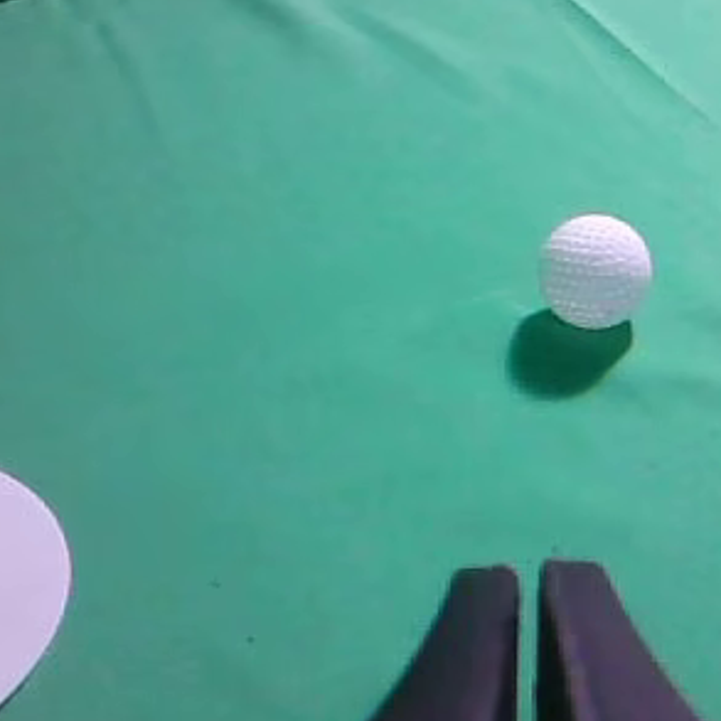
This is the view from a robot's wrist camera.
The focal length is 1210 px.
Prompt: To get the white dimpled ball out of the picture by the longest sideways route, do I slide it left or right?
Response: Left

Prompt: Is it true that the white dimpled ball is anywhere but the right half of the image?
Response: No

